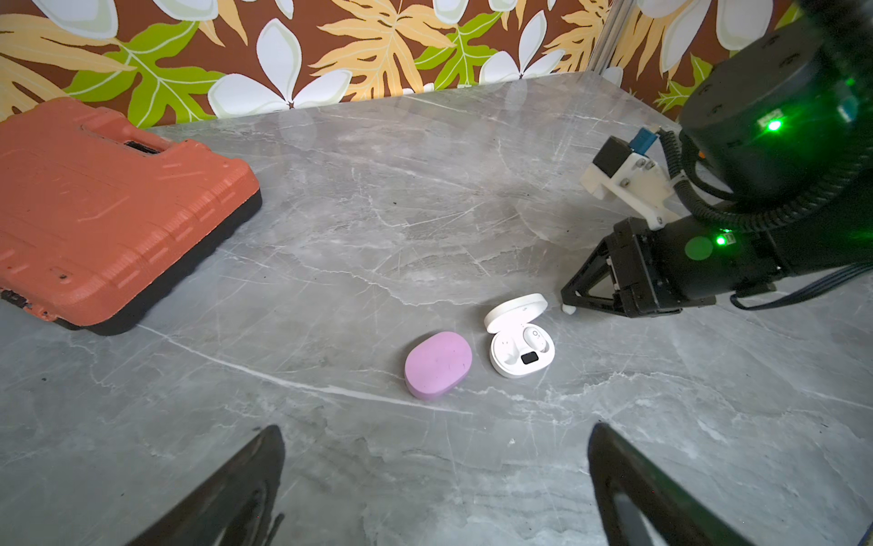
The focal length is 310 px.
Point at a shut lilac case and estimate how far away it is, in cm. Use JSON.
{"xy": [438, 364], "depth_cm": 24.8}
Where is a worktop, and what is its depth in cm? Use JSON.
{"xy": [425, 189], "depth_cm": 41.6}
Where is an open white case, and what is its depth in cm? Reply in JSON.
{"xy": [519, 349], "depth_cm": 27.1}
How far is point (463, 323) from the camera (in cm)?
30.2
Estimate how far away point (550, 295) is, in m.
0.332
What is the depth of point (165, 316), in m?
0.276
